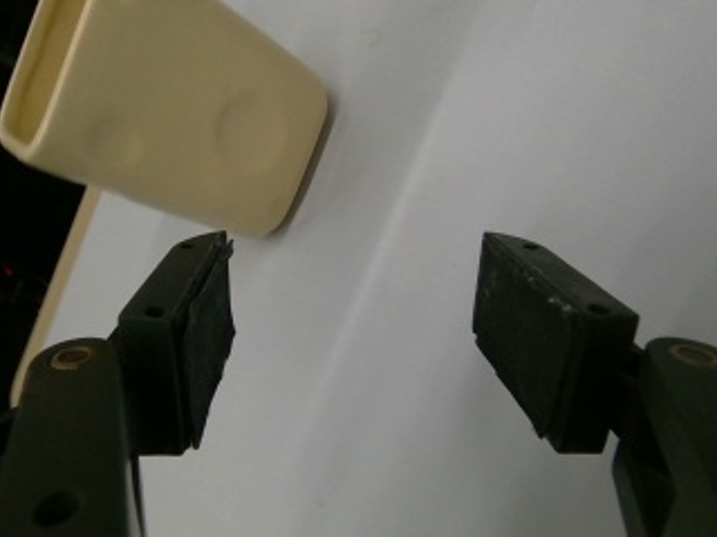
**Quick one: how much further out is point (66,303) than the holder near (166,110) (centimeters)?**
About 22.8 centimeters

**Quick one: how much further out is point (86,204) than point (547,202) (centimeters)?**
About 31.6 centimeters

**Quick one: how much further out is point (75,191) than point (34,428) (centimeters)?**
About 148.9 centimeters

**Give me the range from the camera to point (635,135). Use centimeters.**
About 14.8 centimeters

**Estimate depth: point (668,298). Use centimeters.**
About 13.4 centimeters

